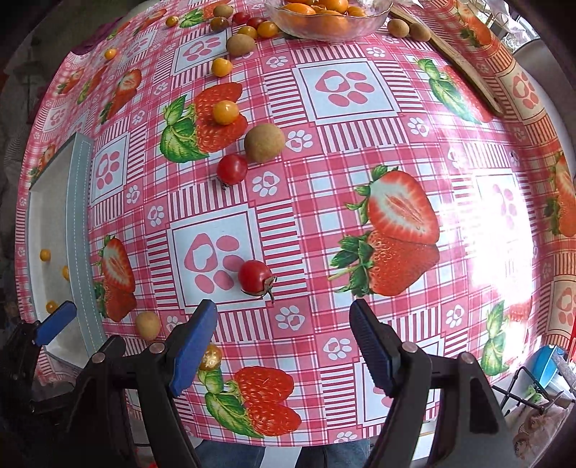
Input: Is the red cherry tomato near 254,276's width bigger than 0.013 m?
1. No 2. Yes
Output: 2
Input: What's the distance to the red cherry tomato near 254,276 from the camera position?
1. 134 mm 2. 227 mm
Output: 1
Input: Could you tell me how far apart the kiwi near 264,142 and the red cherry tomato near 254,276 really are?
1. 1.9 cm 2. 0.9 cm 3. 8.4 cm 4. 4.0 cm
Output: 3
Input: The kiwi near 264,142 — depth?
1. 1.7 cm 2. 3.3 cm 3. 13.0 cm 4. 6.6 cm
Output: 3
